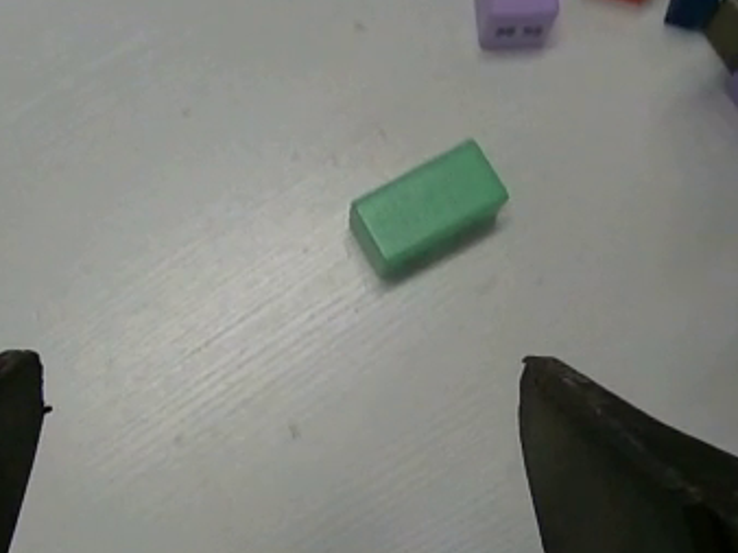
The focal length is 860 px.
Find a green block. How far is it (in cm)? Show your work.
Location: (442, 202)
Opposite edges: (363, 247), (495, 174)
Size in the image = √((495 − 363)² + (247 − 174)²) = 151 px
True size ≈ 6.2 cm
Distance = focal length × true size / size in the image = 860 × 6.2 / 151 = 35.3 cm
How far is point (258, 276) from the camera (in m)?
0.377
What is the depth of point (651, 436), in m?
0.103
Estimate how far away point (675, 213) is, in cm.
38.0
